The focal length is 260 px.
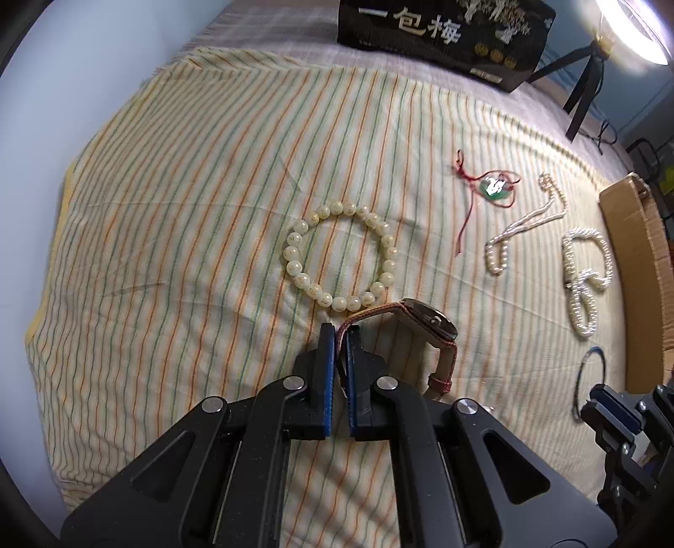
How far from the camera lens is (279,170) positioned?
0.481 ft

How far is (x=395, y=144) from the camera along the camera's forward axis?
0.537 feet

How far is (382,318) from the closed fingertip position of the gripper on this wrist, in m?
0.03

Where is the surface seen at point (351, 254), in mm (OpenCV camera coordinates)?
(7, -6, 139)

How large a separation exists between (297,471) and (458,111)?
29.1 cm

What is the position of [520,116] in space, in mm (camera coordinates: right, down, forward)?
(215, -175, 209)

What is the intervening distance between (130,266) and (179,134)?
0.332 ft

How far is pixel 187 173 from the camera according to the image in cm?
14.0

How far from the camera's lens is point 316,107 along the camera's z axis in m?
0.16

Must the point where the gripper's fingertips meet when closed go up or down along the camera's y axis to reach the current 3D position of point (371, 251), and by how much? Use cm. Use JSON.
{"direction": "up", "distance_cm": 4.3}

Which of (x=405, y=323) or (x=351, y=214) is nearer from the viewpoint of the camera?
(x=405, y=323)

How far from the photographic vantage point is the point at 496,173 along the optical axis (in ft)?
0.56

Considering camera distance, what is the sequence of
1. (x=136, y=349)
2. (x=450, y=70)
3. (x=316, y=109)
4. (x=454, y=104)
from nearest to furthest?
(x=136, y=349)
(x=316, y=109)
(x=454, y=104)
(x=450, y=70)

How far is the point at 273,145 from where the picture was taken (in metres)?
0.15

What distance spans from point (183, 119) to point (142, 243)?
0.340ft

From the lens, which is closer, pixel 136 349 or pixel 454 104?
pixel 136 349

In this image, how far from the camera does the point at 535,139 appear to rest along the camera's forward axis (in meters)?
0.20

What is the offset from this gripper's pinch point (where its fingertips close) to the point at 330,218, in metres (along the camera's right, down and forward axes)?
(-0.004, -0.061, 0.013)

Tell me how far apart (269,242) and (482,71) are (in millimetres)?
305

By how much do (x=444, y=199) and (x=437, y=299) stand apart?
2.63 inches

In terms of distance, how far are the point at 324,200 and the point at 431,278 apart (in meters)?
0.08

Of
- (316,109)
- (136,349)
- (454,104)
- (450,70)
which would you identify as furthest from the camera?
(450,70)

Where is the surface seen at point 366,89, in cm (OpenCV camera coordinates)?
(2.4, -14.3, 17.5)

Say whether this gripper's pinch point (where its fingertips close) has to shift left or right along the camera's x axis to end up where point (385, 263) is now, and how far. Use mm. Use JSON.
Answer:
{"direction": "right", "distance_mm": 26}

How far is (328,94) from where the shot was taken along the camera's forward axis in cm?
17.0

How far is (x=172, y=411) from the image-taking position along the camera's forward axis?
0.11 meters
